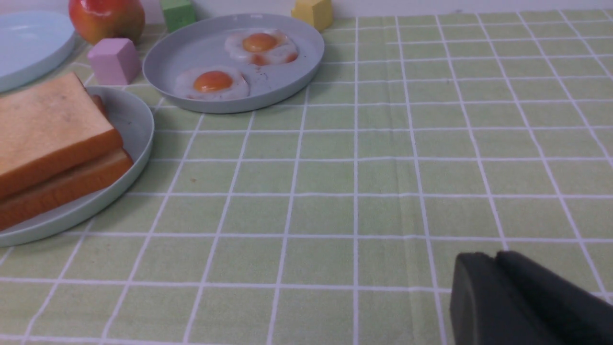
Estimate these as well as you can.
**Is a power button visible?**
no

**I want to know how far the spot at pixel (117, 276) is from the camera. Report lengths in inches.**
11 inches

**Point to any toast, then give the depth in inches. Not visible? Then just say 'unknown'.**
(48, 125), 13 inches

**I'd like the distance from the camera to the spot at pixel (347, 235). Report lengths in inches.**
12 inches

